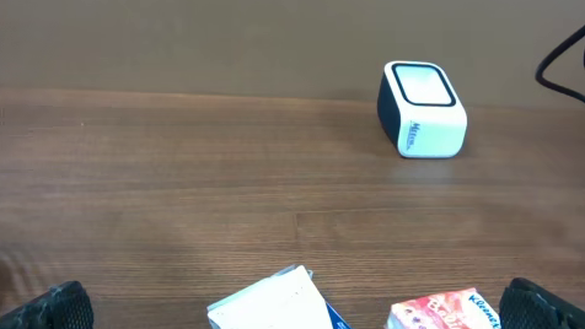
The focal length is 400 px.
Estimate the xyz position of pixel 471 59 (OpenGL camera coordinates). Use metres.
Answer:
(0.283, 0.166, -0.623)

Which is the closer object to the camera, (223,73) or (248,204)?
(248,204)

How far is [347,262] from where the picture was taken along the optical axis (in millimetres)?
344

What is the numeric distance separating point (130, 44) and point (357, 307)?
18.50 inches

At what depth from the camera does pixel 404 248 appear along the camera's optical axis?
14.28 inches

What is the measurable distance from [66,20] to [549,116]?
29.79 inches

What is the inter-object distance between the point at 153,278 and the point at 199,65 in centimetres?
36.4

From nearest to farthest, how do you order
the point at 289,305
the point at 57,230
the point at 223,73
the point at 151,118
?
the point at 289,305
the point at 57,230
the point at 151,118
the point at 223,73

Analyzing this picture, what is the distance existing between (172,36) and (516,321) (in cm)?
56.5

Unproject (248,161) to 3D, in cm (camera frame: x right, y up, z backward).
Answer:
(-5.1, 0.4, -46.6)

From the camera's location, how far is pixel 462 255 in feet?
1.185

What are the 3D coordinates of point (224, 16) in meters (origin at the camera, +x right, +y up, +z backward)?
(-0.095, 0.205, -0.553)

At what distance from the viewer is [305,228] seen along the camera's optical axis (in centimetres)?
37.4

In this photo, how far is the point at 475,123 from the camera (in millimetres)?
610

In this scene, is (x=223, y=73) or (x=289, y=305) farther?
(x=223, y=73)

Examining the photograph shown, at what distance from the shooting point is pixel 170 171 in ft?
1.429

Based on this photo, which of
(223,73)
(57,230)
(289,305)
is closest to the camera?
(289,305)

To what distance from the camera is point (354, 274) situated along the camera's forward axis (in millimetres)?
332

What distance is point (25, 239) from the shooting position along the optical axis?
33.4 cm

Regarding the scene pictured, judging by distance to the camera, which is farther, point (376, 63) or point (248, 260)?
point (376, 63)

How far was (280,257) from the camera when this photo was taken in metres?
0.343

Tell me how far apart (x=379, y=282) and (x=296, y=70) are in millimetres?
374

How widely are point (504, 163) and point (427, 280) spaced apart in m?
0.260
